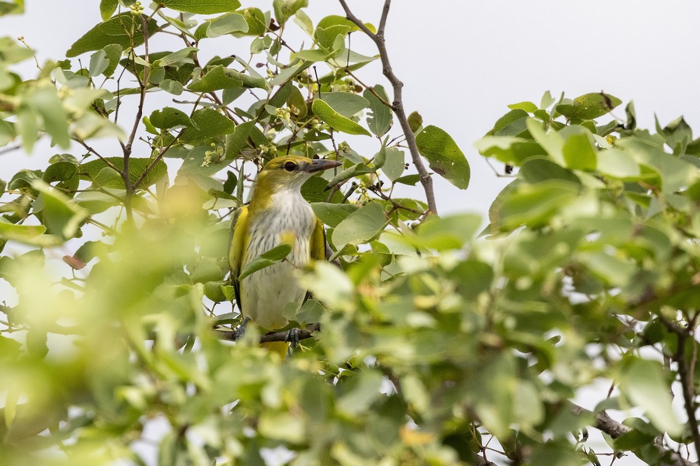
From the image, the width of the bird @ column 270, row 232 is estimated at 7.0 cm.
In real life, the green leaf @ column 112, row 34 is about 5.5 cm long.
Between the bird @ column 270, row 232 and the green leaf @ column 112, row 34, the one closer to the camera is the green leaf.
